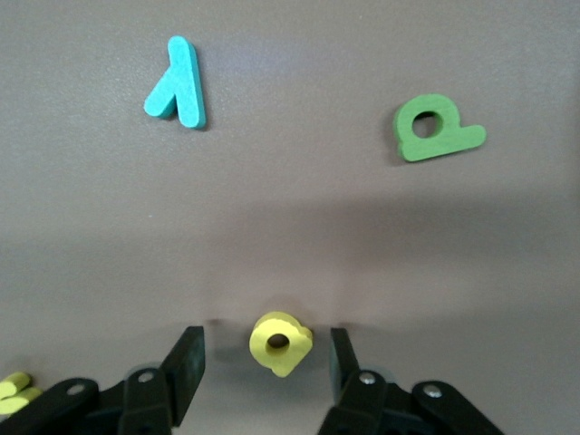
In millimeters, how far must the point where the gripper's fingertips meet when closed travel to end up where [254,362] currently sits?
10

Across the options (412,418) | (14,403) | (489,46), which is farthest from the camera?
(14,403)

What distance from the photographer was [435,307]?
0.154 metres

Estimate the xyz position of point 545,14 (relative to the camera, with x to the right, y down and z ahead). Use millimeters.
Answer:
(97, -78, 133)

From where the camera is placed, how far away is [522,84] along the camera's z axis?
5.42 inches

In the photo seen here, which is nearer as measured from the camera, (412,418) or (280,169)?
(412,418)

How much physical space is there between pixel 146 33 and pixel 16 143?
7.6cm

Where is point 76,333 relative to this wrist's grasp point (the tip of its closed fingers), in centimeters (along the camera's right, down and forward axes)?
(-9.3, -0.5, 0.3)

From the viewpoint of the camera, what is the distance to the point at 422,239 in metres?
0.150

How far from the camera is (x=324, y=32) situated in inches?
5.47

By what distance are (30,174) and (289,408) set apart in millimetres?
161

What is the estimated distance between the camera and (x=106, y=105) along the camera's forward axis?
0.149 metres

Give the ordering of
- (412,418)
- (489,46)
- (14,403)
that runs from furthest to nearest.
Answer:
(14,403) > (489,46) > (412,418)

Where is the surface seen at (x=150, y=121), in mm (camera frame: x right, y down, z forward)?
(-60, -41, 149)

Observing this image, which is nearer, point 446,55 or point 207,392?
point 446,55

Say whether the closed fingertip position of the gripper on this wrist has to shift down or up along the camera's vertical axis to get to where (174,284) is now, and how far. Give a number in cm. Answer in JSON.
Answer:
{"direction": "up", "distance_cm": 3.0}

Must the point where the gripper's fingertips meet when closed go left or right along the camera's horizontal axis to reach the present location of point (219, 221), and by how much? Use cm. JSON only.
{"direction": "left", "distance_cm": 2.1}

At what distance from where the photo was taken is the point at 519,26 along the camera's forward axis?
0.134 meters

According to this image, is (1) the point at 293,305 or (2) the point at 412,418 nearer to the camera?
(2) the point at 412,418

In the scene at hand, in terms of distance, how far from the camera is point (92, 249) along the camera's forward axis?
16.0cm

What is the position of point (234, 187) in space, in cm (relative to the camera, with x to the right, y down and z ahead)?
(-2.5, -1.4, 15.1)

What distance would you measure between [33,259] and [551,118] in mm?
234

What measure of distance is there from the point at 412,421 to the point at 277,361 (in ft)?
0.225

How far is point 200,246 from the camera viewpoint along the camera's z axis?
0.156 metres

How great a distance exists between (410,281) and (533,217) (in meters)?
0.057

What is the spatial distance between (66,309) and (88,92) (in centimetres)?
10.1

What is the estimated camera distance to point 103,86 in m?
0.148
